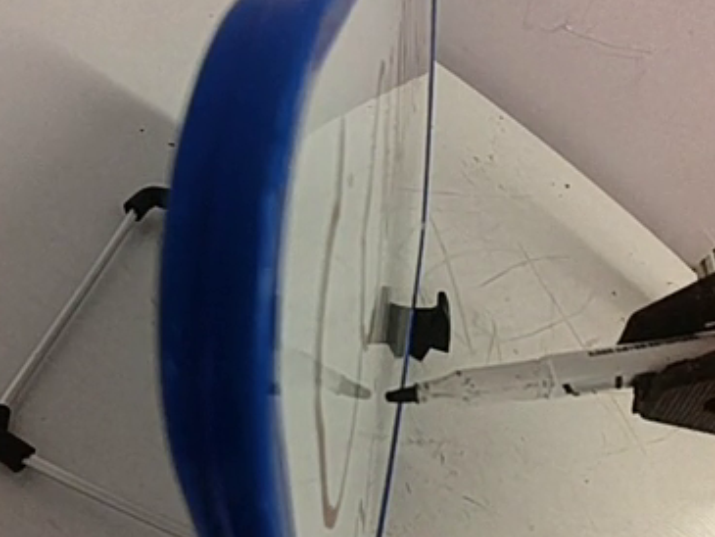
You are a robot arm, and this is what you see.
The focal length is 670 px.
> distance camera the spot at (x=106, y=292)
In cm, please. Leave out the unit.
27.3
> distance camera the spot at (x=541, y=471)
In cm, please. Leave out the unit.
34.1
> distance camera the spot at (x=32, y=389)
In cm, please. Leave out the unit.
22.4
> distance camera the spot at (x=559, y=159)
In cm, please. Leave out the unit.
68.5
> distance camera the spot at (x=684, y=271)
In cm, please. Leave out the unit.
68.7
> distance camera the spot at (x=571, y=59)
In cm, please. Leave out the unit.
65.8
